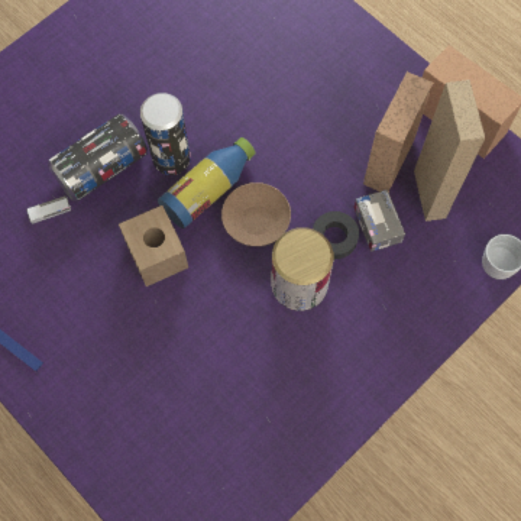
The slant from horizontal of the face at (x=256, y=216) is 0°.
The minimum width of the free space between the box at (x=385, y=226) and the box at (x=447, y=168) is 4.1 centimetres.
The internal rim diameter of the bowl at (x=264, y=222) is 8.9 centimetres.
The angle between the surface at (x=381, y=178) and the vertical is 0°.
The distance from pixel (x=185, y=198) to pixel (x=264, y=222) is 11.3 centimetres.
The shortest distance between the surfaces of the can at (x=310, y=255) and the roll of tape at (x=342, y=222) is 1.4 centimetres.
